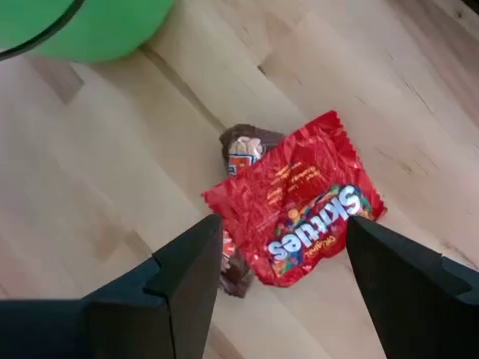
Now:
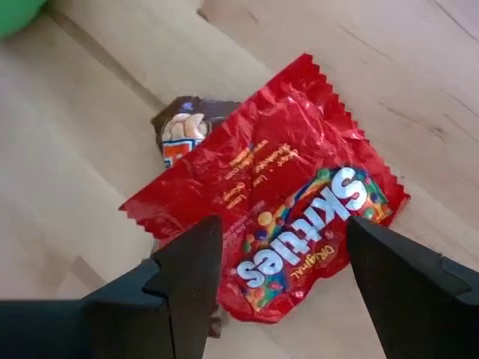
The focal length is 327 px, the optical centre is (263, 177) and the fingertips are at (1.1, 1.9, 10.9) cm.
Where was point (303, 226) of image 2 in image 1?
[317, 221]
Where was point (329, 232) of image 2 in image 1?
[333, 227]
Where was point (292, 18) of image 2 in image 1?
[323, 83]
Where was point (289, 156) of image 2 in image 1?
[314, 174]
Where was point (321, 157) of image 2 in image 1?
[334, 177]
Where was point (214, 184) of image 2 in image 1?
[262, 187]
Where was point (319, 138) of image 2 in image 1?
[334, 165]
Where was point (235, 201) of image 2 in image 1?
[274, 200]
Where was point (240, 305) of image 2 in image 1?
[266, 272]
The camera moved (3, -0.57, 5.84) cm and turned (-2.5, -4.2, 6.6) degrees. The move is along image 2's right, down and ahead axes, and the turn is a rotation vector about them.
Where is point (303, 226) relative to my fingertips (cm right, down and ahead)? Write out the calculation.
Match in image 1: (317, 221)
Lens distortion: small
Without the rotation = (317, 221) rotated by (2.5, 4.2, -6.6) degrees = (346, 199)
Shift in x = 346 - 303 = 43 px
Pixels from centre = 346 - 263 = 83 px
Depth = (focal length × move right - pixels from centre × move ahead) / shift = (327 × 3 - 83 × 5.84) / 43 = (981 - 484.72) / 43 = 496.28 / 43 = 11.5 cm
Right of the camera = (x - centre x) × depth / focal length = (303 - 263) × 11.5 / 327 = 1.4 cm
Down from the camera = (y - centre y) × depth / focal length = (226 - 177) × 11.5 / 327 = 1.7 cm
Offset = (right, down, depth) - fingertips = (1.4, 1.7, 11.5) - (1.1, 1.9, 10.9) = (0.3, -0.2, 0.6) cm
Between the fingers? maybe
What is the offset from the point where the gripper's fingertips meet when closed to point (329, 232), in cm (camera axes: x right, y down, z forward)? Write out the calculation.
Match in image 1: (333, 227)
Lens distortion: small
Without the rotation = (333, 227) rotated by (2.5, 4.2, -6.6) degrees = (363, 203)
Shift in x = 363 - 329 = 34 px
Pixels from centre = 363 - 263 = 100 px
Depth = (focal length × move right - pixels from centre × move ahead) / shift = (327 × 3 - 100 × 5.84) / 34 = (981 - 584) / 34 = 397 / 34 = 11.7 cm
Right of the camera = (x - centre x) × depth / focal length = (329 - 263) × 11.7 / 327 = 2.4 cm
Down from the camera = (y - centre y) × depth / focal length = (232 - 177) × 11.7 / 327 = 2.0 cm
Offset = (right, down, depth) - fingertips = (2.4, 2.0, 11.7) - (1.1, 1.9, 10.9) = (1.3, 0.1, 0.8) cm
Between the fingers? maybe
